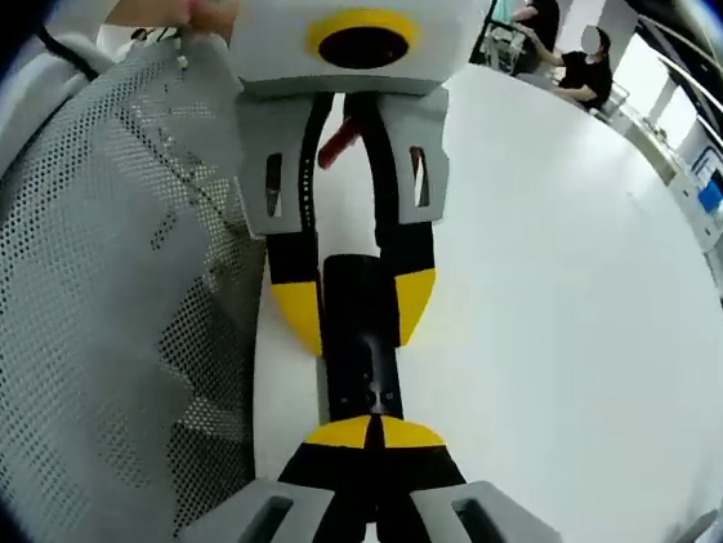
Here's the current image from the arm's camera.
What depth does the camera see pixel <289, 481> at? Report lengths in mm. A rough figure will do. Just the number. 55
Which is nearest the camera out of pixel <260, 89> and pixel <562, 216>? pixel <260, 89>
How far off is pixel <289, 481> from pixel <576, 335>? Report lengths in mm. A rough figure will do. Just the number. 223
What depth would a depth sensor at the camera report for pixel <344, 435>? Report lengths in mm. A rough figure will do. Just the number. 84
